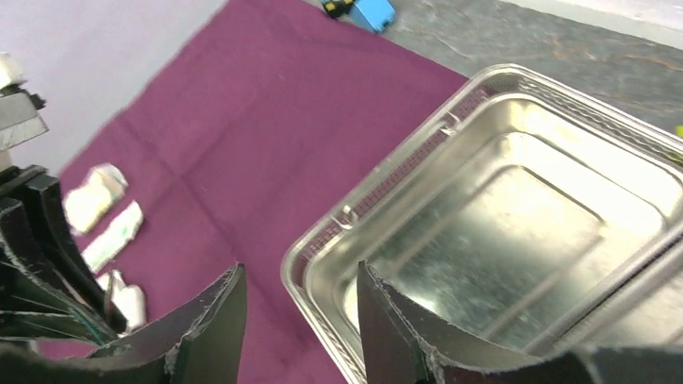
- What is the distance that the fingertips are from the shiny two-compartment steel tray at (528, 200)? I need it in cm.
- Something like 25.5cm.
